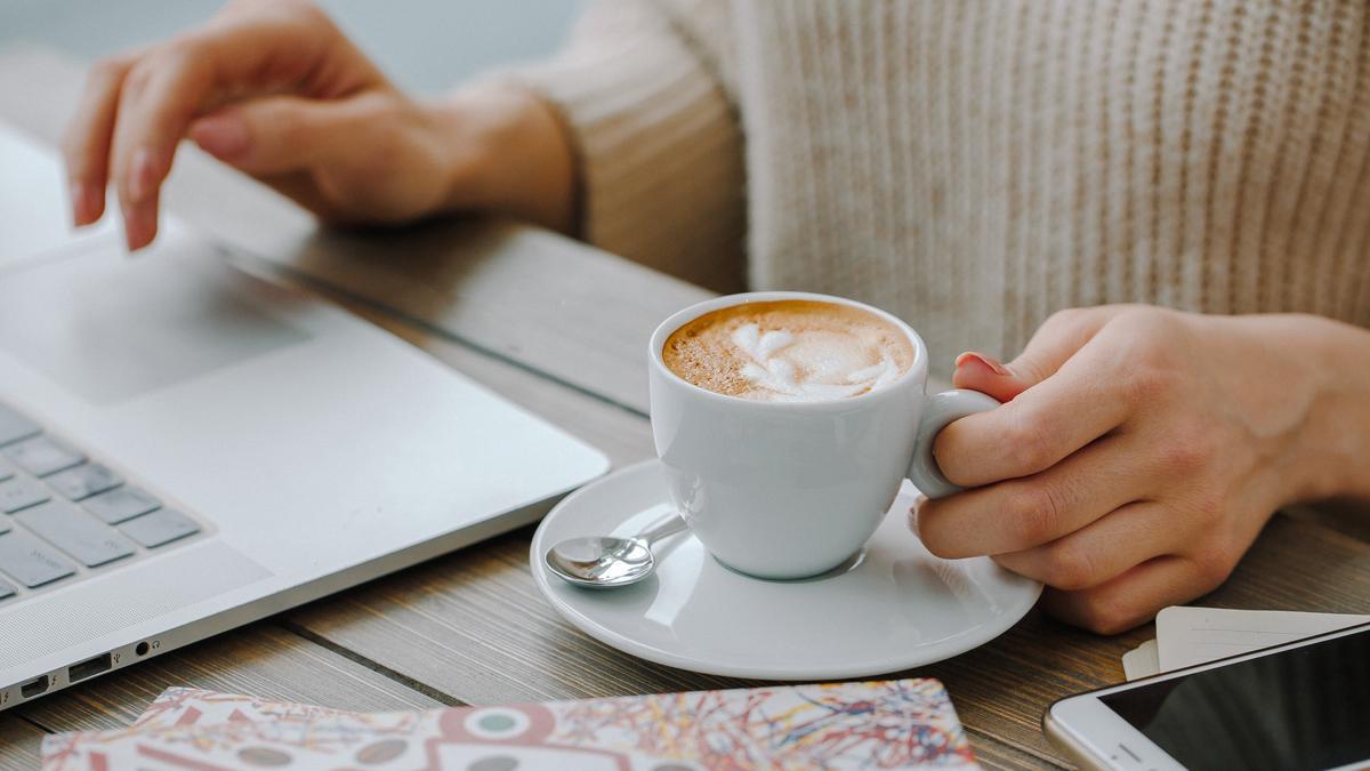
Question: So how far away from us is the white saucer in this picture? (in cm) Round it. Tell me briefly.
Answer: It's about 58 cm away.

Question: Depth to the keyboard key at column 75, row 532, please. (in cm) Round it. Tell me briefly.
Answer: That's 61 cm.

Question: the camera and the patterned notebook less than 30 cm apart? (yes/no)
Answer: no

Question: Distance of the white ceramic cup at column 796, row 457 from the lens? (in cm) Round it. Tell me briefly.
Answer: It's 56 cm away.

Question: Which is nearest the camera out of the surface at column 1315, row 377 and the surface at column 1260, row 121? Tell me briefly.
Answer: Pretty sure it's the surface at column 1315, row 377.

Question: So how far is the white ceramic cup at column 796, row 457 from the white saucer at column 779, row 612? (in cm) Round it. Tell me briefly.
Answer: Estimated: 5 cm.

